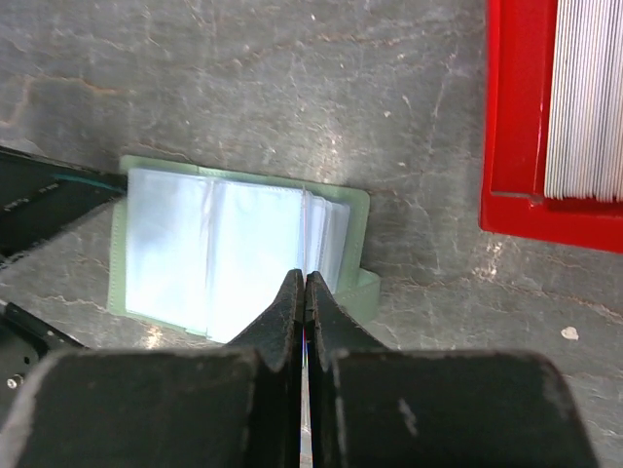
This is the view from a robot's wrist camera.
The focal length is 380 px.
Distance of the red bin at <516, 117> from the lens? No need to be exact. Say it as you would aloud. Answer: five inches
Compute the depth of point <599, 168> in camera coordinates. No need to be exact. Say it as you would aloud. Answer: five inches
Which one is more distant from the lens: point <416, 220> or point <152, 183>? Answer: point <152, 183>
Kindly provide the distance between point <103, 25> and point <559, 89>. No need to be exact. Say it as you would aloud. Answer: ten inches
